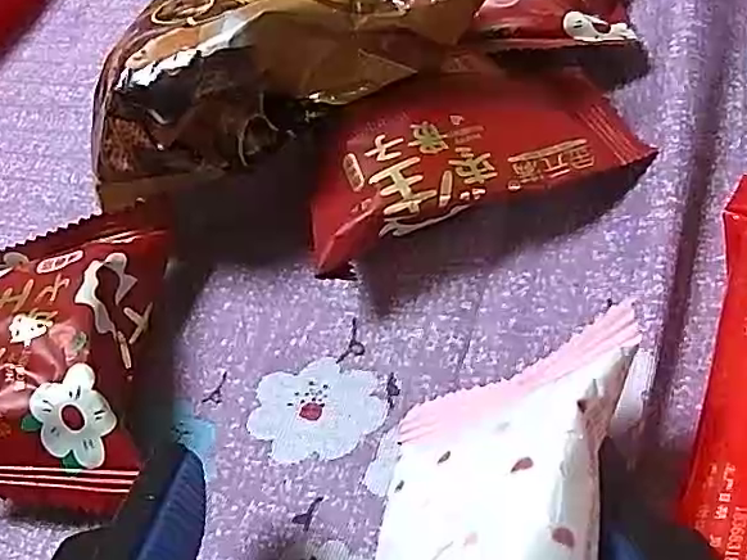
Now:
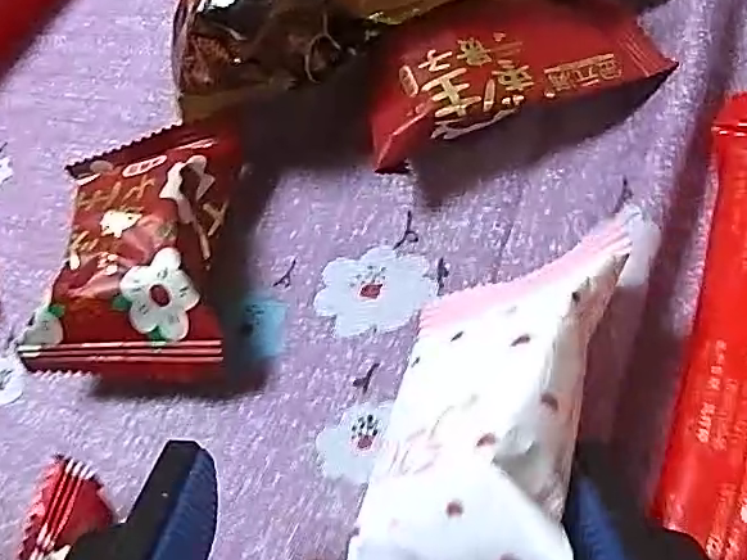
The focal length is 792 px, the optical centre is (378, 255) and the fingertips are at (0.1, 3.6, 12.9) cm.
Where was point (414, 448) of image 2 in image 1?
out of view
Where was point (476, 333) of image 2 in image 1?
[467, 454]
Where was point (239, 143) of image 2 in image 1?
[167, 234]
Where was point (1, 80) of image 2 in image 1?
out of view
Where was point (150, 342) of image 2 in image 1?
[64, 468]
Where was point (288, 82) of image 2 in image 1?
[220, 169]
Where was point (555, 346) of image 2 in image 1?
[563, 467]
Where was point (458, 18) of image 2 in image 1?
[411, 98]
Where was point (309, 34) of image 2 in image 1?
[243, 114]
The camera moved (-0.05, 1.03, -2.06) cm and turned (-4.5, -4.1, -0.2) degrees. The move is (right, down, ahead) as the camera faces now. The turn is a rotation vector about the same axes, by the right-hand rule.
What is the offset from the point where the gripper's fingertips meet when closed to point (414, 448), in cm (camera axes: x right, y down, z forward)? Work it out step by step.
Same point in image 1: out of view, so can't triangulate
Depth by eye ≈ 11.9 cm
Right of the camera = (x - centre x) × depth / focal length = (414 - 378) × 11.9 / 792 = 0.5 cm
Down from the camera = (y - centre y) × depth / focal length = (448 - 255) × 11.9 / 792 = 2.9 cm
Offset = (right, down, depth) - fingertips = (0.5, 2.9, 11.9) - (0.1, 3.6, 12.9) = (0.4, -0.7, -1.0) cm
Between the fingers? yes
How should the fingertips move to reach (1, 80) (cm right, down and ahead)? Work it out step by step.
Same point in image 1: out of view, so can't triangulate
Depth by eye ≈ 27.8 cm
Right of the camera ≈ -14.6 cm
Down from the camera ≈ -6.8 cm
Offset = (right, down, depth) - fingertips = (-14.6, -6.8, 27.8) - (0.1, 3.6, 12.9) = (-14.7, -10.4, 14.9) cm
Between the fingers? no
